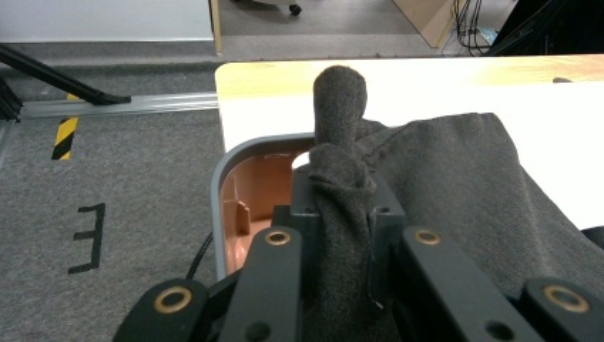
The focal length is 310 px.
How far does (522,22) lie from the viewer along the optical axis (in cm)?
132.3

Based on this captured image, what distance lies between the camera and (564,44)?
1.322 m

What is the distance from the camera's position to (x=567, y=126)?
1.303 ft

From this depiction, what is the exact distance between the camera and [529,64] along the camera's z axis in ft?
1.705

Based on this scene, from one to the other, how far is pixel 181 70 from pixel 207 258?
0.820m

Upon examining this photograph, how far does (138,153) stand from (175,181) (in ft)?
0.567

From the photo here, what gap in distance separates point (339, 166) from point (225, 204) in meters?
0.120

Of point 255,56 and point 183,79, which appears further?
point 255,56

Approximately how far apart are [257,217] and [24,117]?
1215 mm

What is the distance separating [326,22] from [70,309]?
5.383 ft

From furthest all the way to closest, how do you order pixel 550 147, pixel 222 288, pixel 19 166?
pixel 19 166 > pixel 550 147 > pixel 222 288

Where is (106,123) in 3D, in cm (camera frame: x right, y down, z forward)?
(-68.3, -16.7, 106.9)

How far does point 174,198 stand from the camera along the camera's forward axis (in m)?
0.936

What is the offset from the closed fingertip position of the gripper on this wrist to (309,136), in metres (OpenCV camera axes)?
(-0.005, -0.030, 0.086)

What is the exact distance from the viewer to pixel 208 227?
0.901 m

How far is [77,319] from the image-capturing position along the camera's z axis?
0.724 metres

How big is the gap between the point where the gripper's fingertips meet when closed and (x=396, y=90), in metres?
0.319

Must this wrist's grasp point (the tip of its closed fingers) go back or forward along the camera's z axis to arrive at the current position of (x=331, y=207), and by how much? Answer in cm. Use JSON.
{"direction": "back", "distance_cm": 2.9}

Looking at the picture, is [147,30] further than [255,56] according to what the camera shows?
No

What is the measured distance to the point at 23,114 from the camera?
3.394 feet

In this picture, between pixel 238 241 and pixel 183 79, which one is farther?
pixel 183 79

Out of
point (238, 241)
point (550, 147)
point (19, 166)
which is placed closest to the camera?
point (238, 241)

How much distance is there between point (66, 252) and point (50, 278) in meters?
0.067

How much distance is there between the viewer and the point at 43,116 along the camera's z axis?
3.438ft

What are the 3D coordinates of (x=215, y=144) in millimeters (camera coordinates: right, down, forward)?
(-303, -93, 1083)

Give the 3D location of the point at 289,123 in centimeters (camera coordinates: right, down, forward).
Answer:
(-1.3, -5.1, 32.8)

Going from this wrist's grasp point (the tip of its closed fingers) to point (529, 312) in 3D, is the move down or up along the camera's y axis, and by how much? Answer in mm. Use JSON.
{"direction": "down", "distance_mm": 19}
